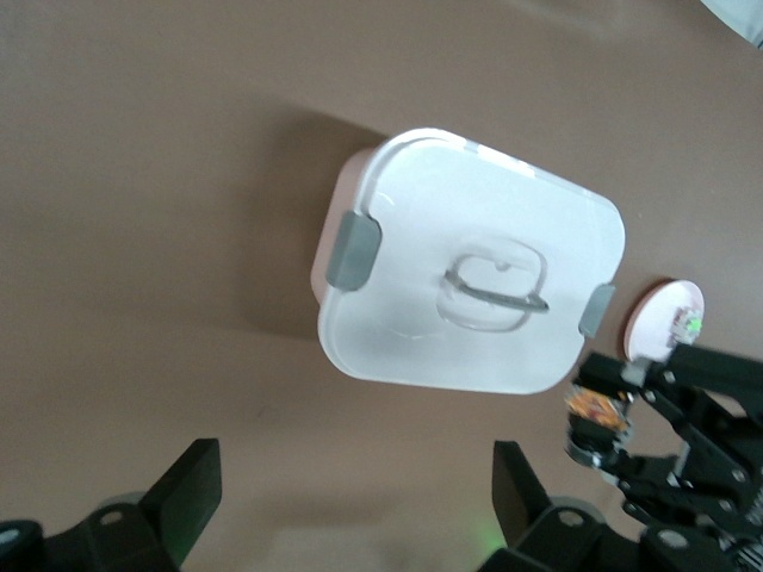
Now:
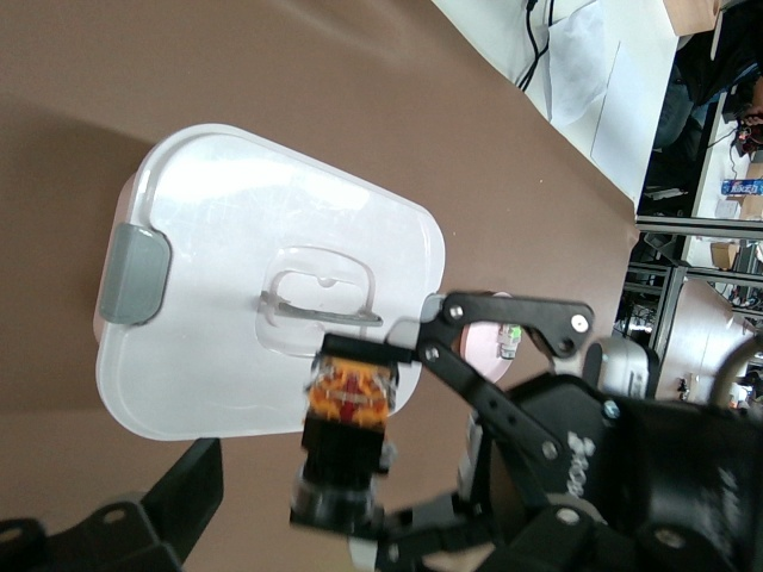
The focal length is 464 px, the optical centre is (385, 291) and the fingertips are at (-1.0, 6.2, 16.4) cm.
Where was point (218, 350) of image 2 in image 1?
[405, 316]
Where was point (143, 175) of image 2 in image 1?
[367, 172]
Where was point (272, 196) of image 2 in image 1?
[466, 191]
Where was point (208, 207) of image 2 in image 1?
[413, 200]
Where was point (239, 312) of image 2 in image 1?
[425, 287]
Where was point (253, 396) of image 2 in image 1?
[427, 355]
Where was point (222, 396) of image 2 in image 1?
[404, 352]
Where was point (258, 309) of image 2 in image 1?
[440, 285]
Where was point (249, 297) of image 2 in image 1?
[435, 275]
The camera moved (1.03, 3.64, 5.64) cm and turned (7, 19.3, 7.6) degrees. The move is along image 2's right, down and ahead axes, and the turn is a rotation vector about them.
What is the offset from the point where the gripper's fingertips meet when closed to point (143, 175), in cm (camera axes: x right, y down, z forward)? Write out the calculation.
Same point in image 1: (367, 172)
Lens distortion: small
Corrected for the turn = (367, 172) rotated by (-7, -19.3, -7.6) degrees = (192, 239)
Parallax in y = 239 - 175 = 64 px
Pixels from centre = 239 - 291 = -52 px
Depth = (focal length * move down - pixels from centre * move ahead) / parallax = (464 * 3.64 - (-52) * 5.64) / 64 = (1688.96 - (-293.28)) / 64 = 1982.24 / 64 = 31.0 cm
Right of the camera ≈ -16.4 cm
Down from the camera ≈ -7.8 cm
Offset = (right, down, depth) - fingertips = (-16.4, -7.8, 31.0) - (-1.0, 6.2, 16.4) = (-15.4, -14.0, 14.6) cm
Would closing now pinch that exact spot? no
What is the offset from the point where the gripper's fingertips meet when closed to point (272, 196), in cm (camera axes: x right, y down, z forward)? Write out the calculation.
Same point in image 1: (466, 191)
Lens distortion: small
Corrected for the turn = (466, 191) rotated by (-7, -19.3, -7.6) degrees = (298, 250)
Parallax in y = 250 - 196 = 54 px
Pixels from centre = 250 - 291 = -41 px
Depth = (focal length * move down - pixels from centre * move ahead) / parallax = (464 * 3.64 - (-41) * 5.64) / 54 = (1688.96 - (-231.24)) / 54 = 1920.2 / 54 = 35.6 cm
Right of the camera = (x - centre x) * depth / focal length = (272 - 385) * 35.6 / 464 = -8.7 cm
Down from the camera = (y - centre y) * depth / focal length = (196 - 291) * 35.6 / 464 = -7.3 cm
Offset = (right, down, depth) - fingertips = (-8.7, -7.3, 35.6) - (-1.0, 6.2, 16.4) = (-7.7, -13.5, 19.2) cm
Would closing now pinch that exact spot? no
